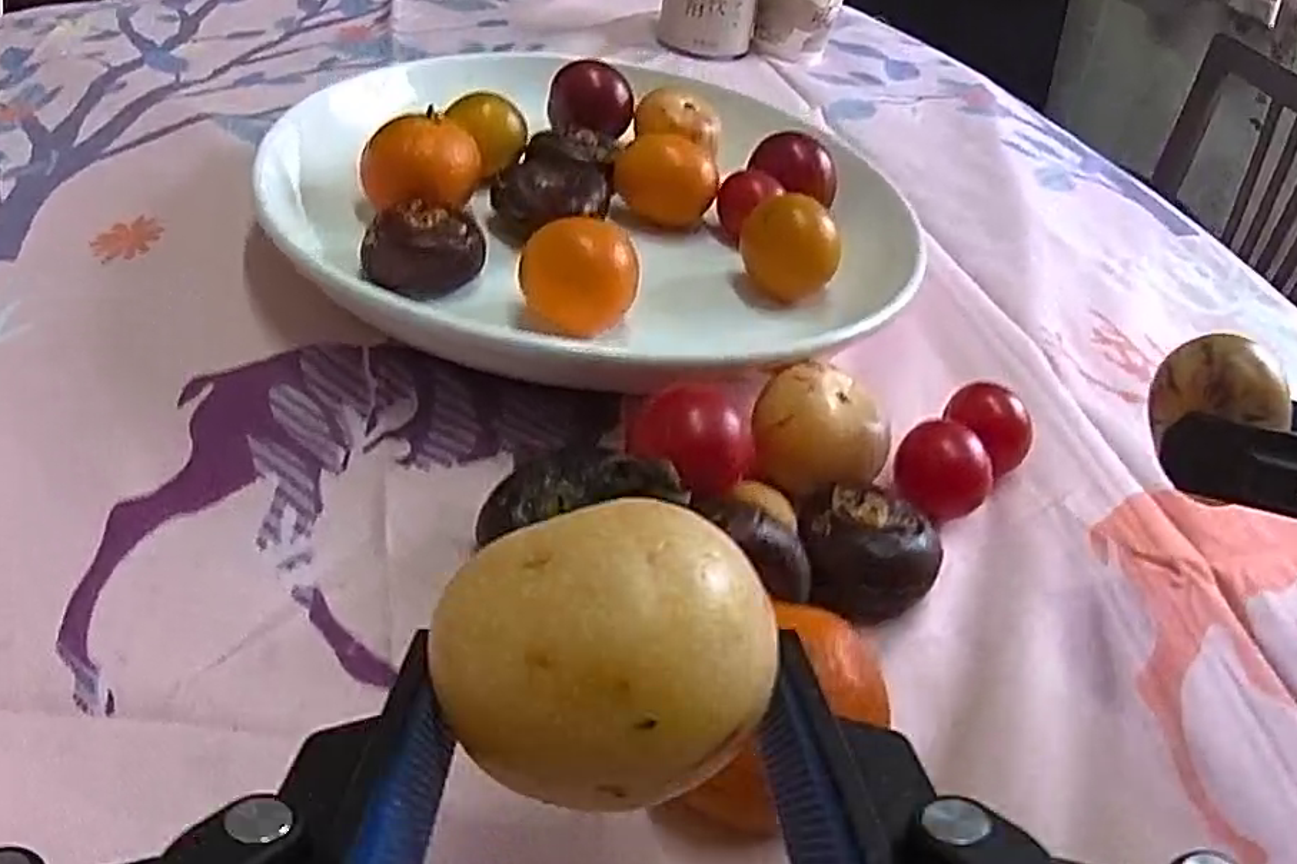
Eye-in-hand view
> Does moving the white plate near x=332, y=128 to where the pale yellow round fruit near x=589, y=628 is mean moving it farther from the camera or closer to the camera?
closer
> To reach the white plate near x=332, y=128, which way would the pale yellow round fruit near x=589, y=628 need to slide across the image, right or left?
left
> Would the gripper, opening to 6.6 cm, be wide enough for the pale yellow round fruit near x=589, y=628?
yep
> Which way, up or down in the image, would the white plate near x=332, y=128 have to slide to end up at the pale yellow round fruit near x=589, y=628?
down
